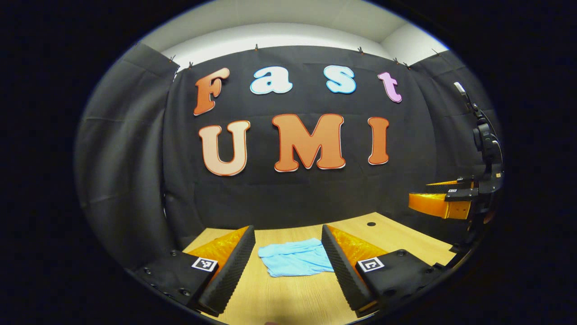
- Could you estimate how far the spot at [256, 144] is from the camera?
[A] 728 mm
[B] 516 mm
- [A]
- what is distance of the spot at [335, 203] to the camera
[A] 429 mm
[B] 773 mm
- [B]
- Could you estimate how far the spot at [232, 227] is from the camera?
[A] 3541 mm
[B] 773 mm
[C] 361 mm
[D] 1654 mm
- [B]
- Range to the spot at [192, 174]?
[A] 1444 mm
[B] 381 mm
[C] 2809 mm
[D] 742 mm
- [D]
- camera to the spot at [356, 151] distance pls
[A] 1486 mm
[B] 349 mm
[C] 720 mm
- [C]
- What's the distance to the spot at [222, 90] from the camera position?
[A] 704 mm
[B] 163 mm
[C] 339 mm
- [A]
